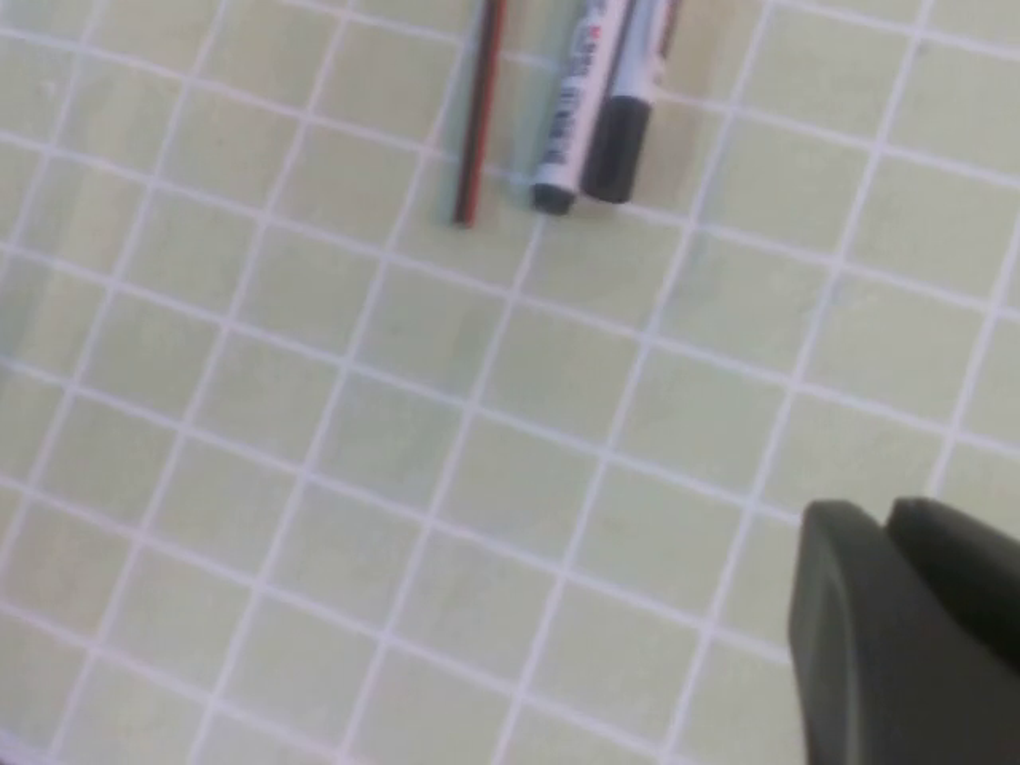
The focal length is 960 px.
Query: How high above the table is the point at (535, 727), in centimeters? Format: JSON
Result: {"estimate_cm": 0.0}
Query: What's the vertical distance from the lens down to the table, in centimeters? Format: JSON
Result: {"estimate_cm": 31.3}
